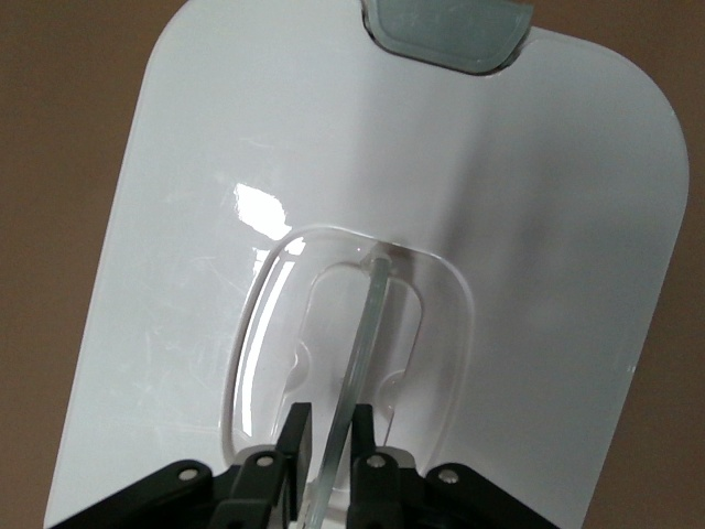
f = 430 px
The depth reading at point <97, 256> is 30.9cm.
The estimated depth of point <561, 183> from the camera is 17.7cm.
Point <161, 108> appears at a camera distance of 17.6cm.
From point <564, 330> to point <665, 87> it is 15.7cm.
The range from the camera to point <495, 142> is 17.6cm.
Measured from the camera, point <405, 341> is 18.5cm away.
